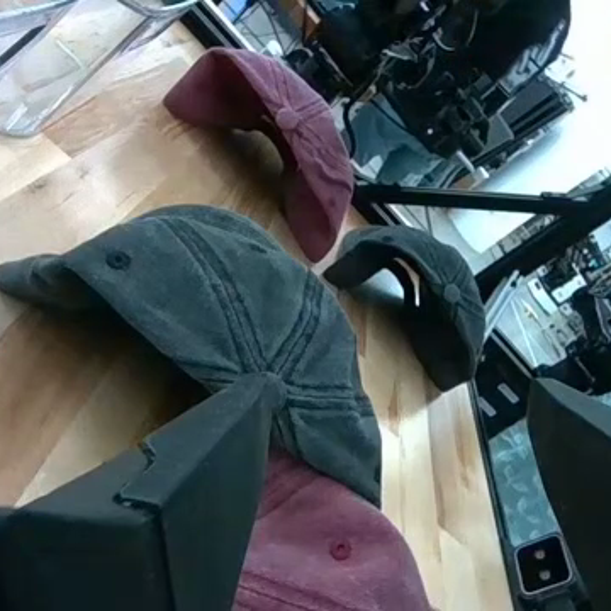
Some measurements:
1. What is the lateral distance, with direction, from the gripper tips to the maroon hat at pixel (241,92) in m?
left: 0.115
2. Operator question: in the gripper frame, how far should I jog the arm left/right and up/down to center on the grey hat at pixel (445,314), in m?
right: 0.065, then down: 0.125
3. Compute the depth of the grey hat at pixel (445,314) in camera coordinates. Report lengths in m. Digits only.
0.517
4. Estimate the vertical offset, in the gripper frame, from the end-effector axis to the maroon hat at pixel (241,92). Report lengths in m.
up: 0.070
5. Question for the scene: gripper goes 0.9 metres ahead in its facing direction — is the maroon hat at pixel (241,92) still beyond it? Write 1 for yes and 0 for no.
0
